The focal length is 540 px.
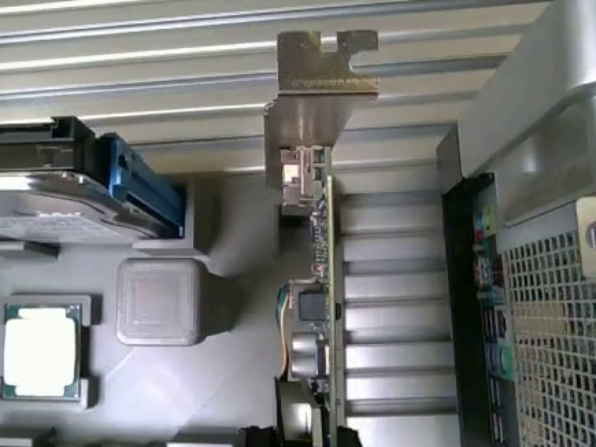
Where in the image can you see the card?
[318, 299]

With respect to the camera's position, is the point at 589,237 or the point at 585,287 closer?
the point at 589,237

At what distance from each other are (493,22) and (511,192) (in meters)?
0.136

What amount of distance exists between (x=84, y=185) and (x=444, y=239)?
21.0 cm

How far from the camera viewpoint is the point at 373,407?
1.011 feet

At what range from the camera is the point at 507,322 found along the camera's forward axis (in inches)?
10.14

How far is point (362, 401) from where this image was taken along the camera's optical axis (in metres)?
0.309

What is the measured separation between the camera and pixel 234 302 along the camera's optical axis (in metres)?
0.312

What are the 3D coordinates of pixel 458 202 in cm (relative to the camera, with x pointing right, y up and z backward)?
(8.7, 1.1, -30.3)

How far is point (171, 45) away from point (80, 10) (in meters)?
0.070

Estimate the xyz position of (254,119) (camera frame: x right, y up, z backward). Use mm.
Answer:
(-27, 64, -336)

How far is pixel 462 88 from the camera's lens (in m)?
0.333

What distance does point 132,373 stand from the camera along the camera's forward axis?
306 mm

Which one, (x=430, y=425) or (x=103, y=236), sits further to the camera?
(x=430, y=425)

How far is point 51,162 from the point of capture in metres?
0.172

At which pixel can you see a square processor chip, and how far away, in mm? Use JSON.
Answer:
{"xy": [44, 351], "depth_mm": 295}

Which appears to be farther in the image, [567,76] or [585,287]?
[585,287]

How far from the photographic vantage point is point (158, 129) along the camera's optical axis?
337mm

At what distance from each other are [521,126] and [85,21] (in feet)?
0.931
